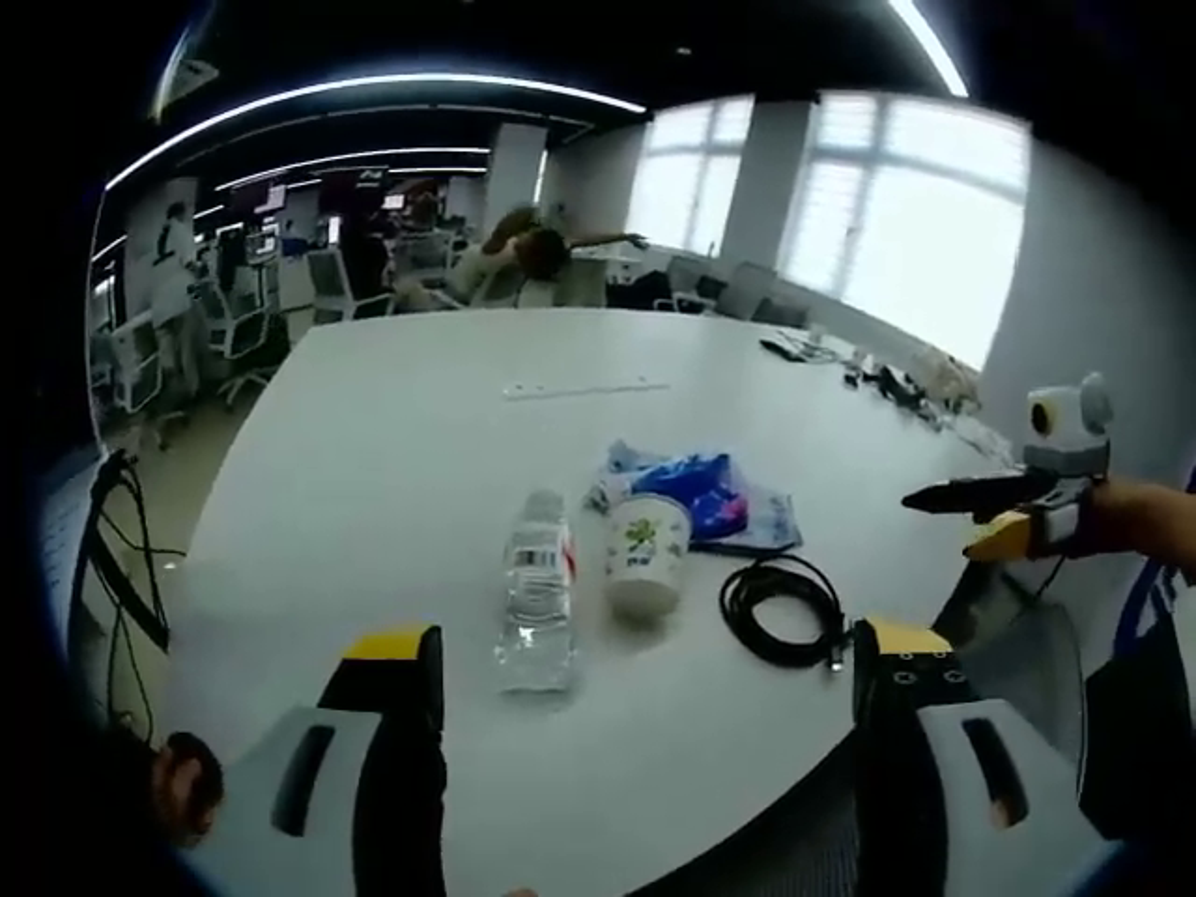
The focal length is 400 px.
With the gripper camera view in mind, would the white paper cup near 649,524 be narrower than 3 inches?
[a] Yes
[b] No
[a] Yes
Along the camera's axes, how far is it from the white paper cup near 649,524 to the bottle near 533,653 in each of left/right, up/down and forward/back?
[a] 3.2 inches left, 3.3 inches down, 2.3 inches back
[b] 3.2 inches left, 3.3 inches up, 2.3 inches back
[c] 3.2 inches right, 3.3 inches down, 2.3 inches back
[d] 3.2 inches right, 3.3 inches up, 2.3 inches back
[a] 3.2 inches left, 3.3 inches down, 2.3 inches back
